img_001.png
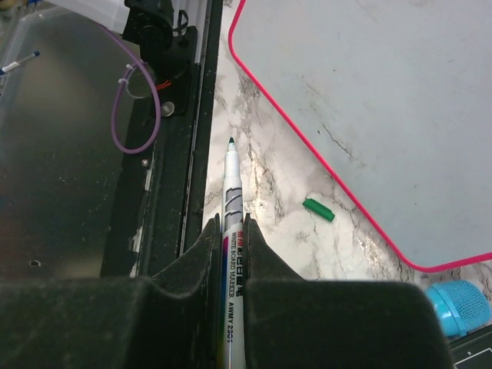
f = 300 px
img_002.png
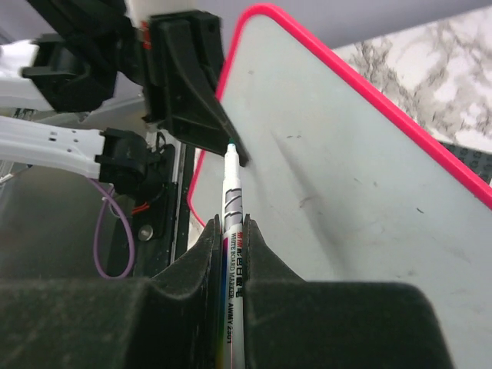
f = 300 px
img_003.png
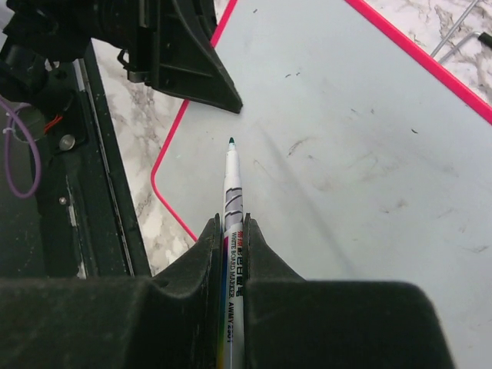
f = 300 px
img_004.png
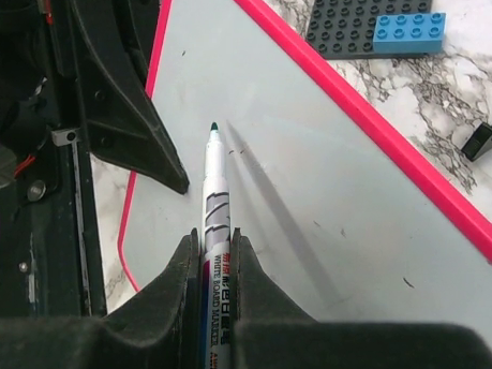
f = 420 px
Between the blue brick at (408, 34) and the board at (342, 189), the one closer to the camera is the board.
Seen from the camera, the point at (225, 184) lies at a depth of 0.154 m.
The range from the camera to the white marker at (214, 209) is 0.144 m.
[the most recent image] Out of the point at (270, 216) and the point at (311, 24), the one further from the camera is the point at (311, 24).
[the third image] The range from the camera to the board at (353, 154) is 0.218 m.
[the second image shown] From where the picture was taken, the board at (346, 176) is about 0.189 m away.
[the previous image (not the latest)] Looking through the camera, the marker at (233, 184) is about 0.151 m away.
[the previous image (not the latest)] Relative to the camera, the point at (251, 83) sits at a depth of 0.243 m.
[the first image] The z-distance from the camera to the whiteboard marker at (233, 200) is 0.142 m.
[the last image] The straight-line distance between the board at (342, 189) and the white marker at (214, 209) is 0.046 m.
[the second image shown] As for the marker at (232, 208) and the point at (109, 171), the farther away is the point at (109, 171).
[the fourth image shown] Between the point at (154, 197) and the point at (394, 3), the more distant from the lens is the point at (394, 3).
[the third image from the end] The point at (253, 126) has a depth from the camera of 0.232 m.
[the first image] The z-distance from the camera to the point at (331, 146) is 0.328 m.
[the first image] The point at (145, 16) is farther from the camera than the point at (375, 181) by 0.111 m.
